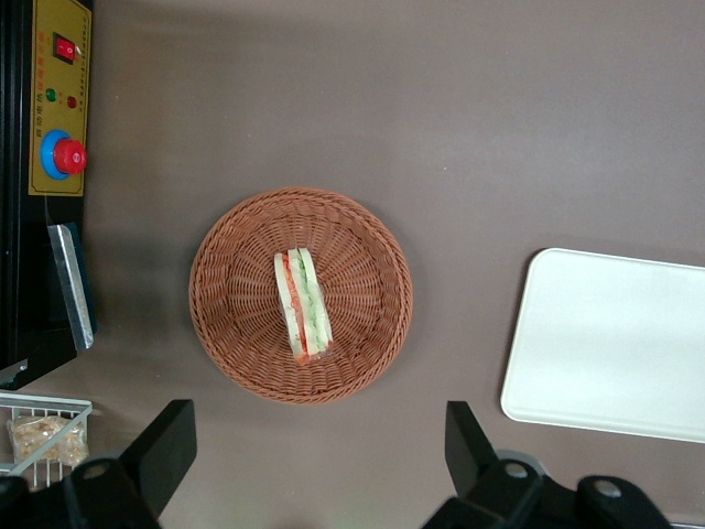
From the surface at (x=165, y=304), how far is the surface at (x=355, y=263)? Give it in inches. 11.1 in
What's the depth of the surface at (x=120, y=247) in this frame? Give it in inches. 23.6 in
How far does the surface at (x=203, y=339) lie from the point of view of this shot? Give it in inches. 22.4 in
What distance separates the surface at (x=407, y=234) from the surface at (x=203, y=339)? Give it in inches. 12.2 in
